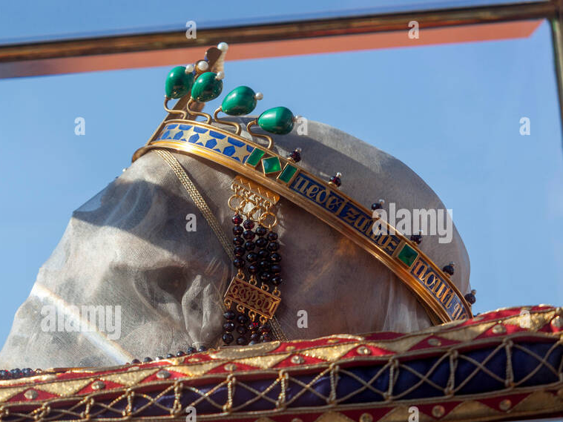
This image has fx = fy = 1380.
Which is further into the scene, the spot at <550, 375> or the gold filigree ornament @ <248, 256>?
the gold filigree ornament @ <248, 256>

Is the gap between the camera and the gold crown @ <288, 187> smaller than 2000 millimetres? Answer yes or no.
yes

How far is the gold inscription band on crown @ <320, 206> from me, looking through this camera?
707 millimetres

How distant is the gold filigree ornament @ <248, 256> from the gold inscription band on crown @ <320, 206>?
45 millimetres

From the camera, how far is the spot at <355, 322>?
732 millimetres

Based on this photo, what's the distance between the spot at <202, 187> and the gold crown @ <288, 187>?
48 millimetres

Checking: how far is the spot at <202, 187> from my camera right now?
731 millimetres

